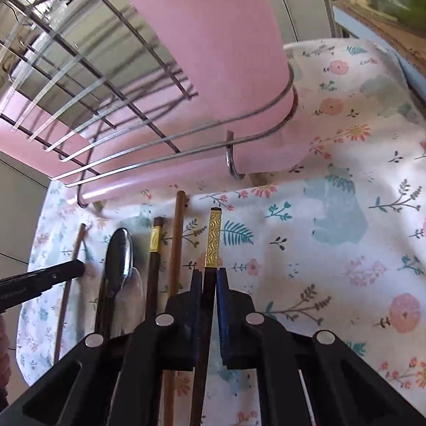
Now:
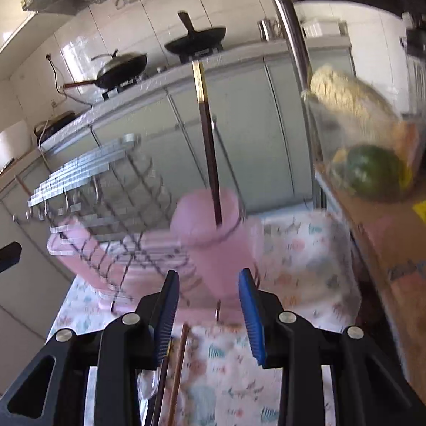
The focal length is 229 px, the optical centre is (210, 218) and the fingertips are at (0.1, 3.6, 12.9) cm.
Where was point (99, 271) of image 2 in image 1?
[50, 144]
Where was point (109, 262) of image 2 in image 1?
[64, 131]
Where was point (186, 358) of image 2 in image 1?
[188, 254]
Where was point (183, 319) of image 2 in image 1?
[176, 183]
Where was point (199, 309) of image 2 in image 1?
[199, 159]
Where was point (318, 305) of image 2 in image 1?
[398, 141]
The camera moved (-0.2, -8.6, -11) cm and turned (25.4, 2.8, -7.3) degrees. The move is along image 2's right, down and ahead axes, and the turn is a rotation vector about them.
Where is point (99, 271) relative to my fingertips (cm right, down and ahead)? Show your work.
In image 1: (50, 144)
Lens distortion: too large to triangulate
Estimated depth ~ 29.5 cm
Right of the camera ~ -15.8 cm
Down from the camera ~ 7.5 cm
Offset = (right, down, depth) - fingertips = (-15.8, 7.5, 29.5) - (0.1, 3.6, 12.9) = (-15.9, 3.9, 16.6) cm
Between the fingers? no
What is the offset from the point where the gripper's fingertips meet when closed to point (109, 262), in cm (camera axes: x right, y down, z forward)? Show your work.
In image 1: (64, 131)
Lens distortion: too large to triangulate
Estimated depth ~ 31.6 cm
Right of the camera ~ -15.1 cm
Down from the camera ~ 6.6 cm
Offset = (right, down, depth) - fingertips = (-15.1, 6.6, 31.6) - (0.1, 3.6, 12.9) = (-15.2, 3.0, 18.7) cm
Between the fingers? no
